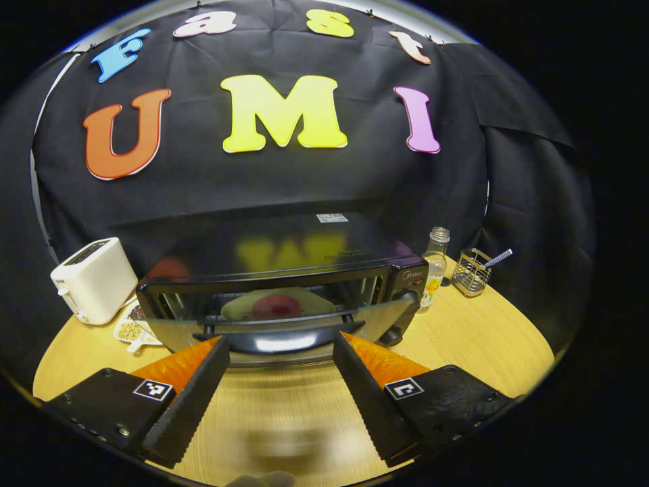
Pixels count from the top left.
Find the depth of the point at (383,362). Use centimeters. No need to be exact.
10 cm
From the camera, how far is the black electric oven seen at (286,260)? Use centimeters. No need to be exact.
22 cm
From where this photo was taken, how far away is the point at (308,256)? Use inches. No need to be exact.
9 in
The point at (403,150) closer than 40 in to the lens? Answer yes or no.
yes
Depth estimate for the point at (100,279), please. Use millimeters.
265 mm
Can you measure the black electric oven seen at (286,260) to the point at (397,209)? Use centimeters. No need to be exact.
53 cm
